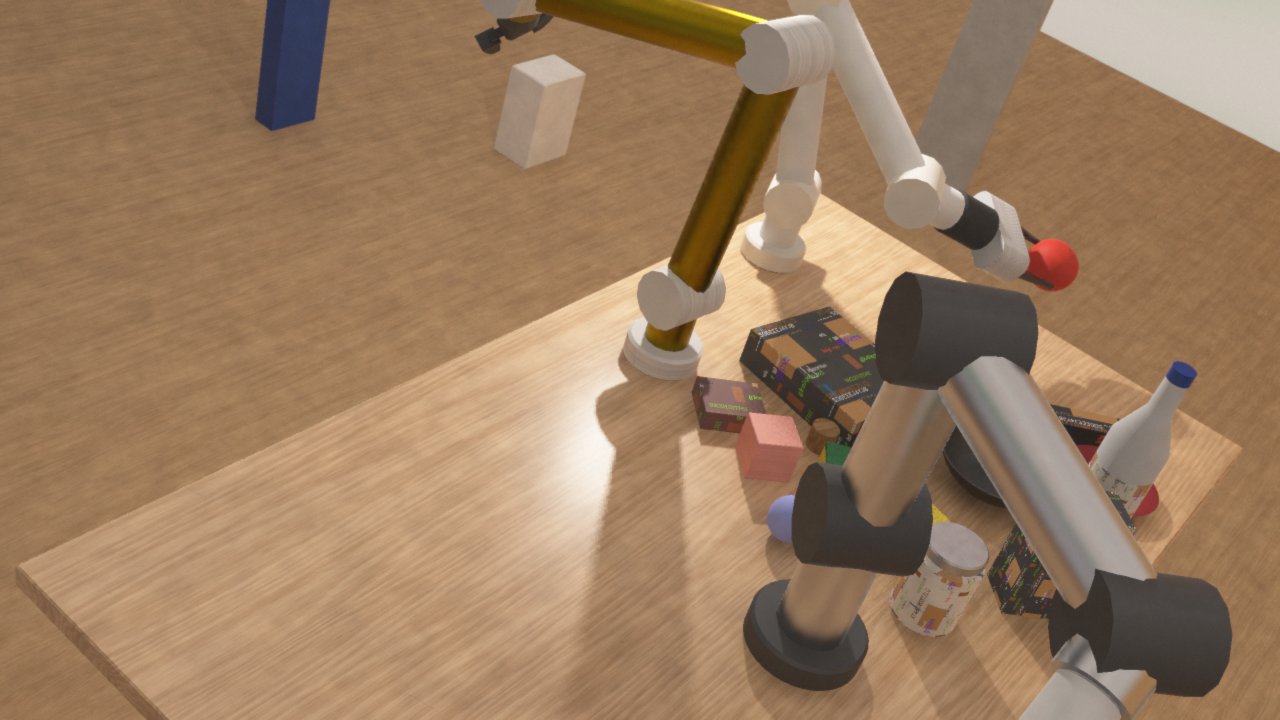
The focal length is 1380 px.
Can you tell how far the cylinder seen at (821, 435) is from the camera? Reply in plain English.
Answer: Approximately 5.9 ft.
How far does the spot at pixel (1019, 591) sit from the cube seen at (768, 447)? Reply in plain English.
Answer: Roughly 1.1 ft.
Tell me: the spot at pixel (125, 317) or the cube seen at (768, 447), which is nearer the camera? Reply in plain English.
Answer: The cube seen at (768, 447) is closest.
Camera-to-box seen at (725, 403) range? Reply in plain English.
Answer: It's about 5.9 ft away.
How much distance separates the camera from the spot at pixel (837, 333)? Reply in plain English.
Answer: Roughly 6.4 ft from the viewpoint.
